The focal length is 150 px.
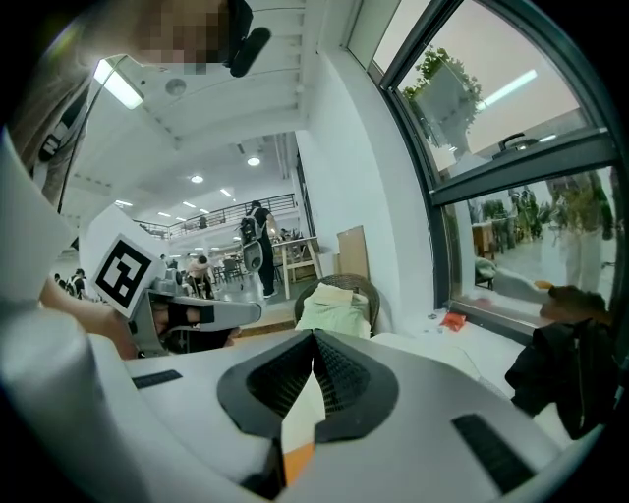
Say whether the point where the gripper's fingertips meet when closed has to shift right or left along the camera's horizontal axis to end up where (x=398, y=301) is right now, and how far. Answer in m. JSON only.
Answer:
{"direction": "right", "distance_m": 0.456}

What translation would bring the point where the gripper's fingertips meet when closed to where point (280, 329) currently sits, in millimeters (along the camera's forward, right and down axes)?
(1385, -362, 752)

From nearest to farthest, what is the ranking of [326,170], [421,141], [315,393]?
[315,393], [421,141], [326,170]

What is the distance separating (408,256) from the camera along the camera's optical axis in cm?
67.9

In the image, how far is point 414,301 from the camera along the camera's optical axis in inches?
27.37

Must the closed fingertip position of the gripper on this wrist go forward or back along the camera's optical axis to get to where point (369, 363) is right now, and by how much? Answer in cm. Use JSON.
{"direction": "back", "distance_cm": 4.7}

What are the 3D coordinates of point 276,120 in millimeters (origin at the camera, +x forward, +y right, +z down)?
(1601, -527, -1880)

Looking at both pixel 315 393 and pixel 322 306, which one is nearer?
pixel 315 393

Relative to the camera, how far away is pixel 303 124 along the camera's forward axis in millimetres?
1714

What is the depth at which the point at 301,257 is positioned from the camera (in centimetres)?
225.8

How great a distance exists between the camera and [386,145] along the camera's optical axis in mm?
645

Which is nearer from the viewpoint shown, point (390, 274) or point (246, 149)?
point (390, 274)

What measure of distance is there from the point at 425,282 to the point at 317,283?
70.3 centimetres

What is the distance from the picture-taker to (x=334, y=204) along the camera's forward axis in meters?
1.51

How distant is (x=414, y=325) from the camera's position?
2.215 feet

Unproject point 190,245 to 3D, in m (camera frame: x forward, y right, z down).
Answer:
(4.554, -4.620, -0.389)

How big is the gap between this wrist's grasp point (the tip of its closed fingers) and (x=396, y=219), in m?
0.73

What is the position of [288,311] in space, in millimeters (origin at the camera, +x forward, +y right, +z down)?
(1681, -310, 670)

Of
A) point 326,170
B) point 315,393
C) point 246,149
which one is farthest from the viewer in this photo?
point 246,149

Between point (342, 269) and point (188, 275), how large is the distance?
280.3 centimetres

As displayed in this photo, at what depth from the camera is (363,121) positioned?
0.63 metres

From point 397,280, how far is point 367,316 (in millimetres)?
281

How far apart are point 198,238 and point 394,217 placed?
6.12 m

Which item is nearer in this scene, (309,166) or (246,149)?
(309,166)

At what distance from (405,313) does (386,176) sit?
72.5 centimetres

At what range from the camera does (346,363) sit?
67mm

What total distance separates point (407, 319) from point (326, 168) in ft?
5.04
